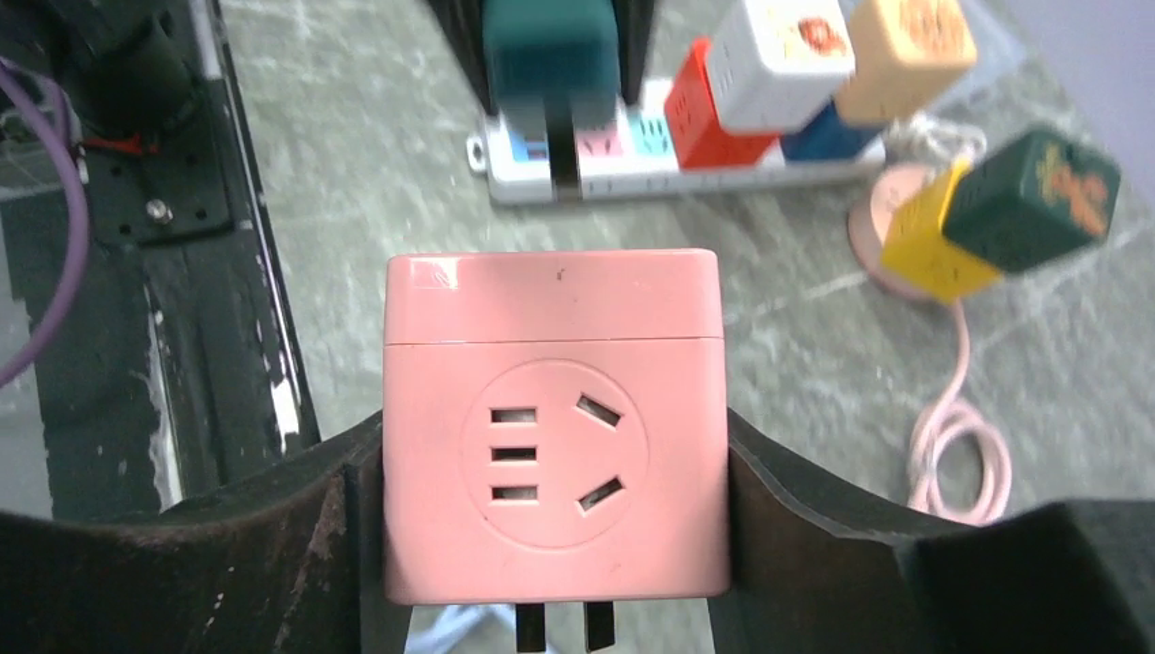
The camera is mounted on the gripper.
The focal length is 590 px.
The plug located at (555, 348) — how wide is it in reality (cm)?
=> 5.6
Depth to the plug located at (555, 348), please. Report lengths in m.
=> 0.097
